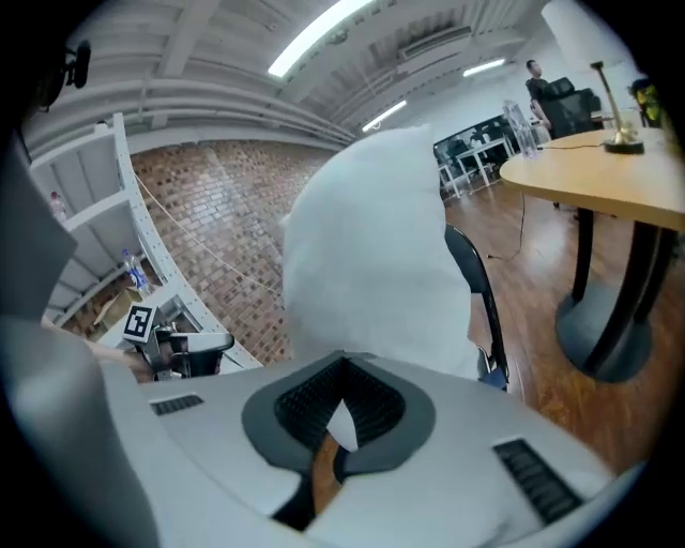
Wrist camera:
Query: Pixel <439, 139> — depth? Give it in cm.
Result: Estimated at 339.8 centimetres.
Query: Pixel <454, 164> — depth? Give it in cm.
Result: Estimated at 357.7 centimetres.
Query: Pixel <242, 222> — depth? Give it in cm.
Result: Estimated at 133.7 centimetres.
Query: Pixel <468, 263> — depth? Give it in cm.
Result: Estimated at 26.5 centimetres.
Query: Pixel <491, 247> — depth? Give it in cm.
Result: Estimated at 115.3 centimetres.
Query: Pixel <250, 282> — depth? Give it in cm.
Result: Estimated at 126.3 centimetres.
